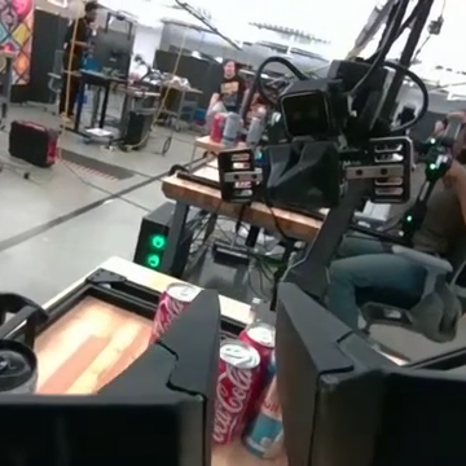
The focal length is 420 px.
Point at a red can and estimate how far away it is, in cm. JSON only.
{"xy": [240, 374], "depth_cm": 49.1}
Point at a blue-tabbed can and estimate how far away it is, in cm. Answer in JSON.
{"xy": [263, 434], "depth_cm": 52.1}
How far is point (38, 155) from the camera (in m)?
4.43
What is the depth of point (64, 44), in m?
5.13
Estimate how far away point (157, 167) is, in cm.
526.4
